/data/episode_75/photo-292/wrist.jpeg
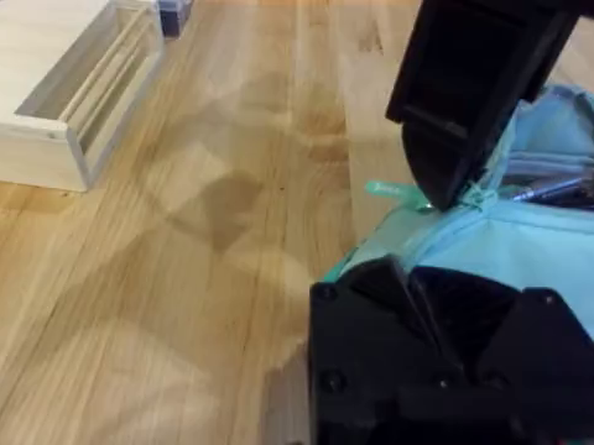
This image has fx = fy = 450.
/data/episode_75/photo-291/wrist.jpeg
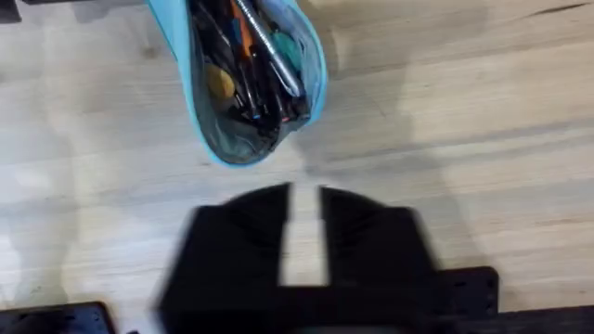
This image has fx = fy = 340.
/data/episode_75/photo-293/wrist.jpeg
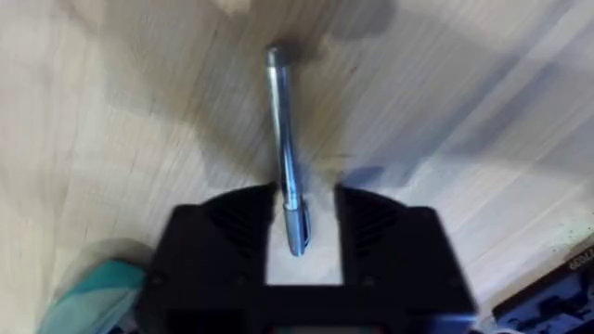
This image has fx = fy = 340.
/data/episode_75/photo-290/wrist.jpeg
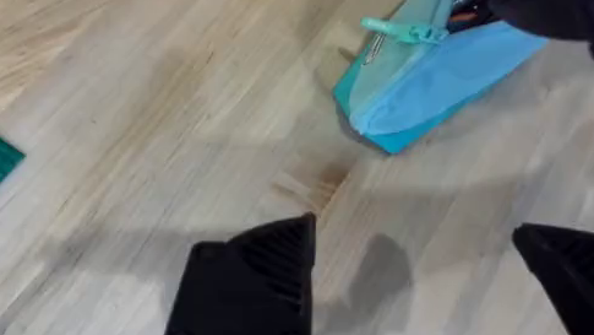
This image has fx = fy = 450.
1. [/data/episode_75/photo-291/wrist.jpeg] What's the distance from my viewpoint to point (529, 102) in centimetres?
34.8
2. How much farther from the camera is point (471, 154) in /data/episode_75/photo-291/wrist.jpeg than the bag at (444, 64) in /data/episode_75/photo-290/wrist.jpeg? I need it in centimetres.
4.8
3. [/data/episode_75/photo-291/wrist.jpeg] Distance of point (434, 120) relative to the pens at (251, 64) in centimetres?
19.7
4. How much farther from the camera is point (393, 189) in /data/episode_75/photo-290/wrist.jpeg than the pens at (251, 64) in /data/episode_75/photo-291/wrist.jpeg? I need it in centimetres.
6.3
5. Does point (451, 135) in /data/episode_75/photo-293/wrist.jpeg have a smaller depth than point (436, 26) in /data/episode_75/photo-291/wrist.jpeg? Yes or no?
yes
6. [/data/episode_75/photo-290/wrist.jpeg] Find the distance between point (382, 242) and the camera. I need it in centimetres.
36.1
